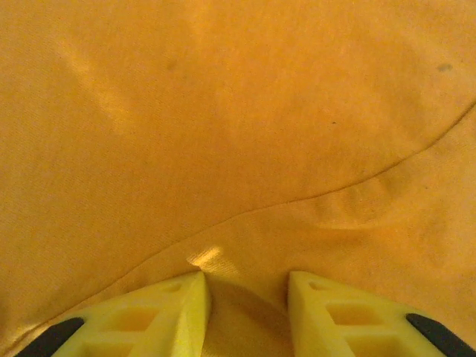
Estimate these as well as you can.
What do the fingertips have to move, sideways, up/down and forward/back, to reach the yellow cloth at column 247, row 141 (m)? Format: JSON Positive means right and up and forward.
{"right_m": 0.001, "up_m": 0.043, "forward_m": 0.018}
